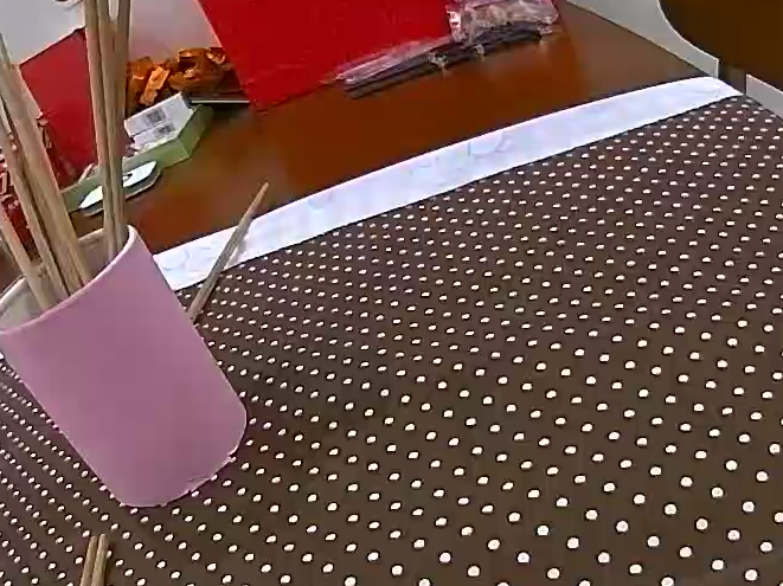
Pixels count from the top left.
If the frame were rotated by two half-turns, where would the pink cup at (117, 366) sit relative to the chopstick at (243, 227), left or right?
Left.
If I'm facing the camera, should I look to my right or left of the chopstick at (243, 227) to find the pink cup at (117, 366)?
Right.
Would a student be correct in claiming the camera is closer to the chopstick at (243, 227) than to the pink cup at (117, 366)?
No.
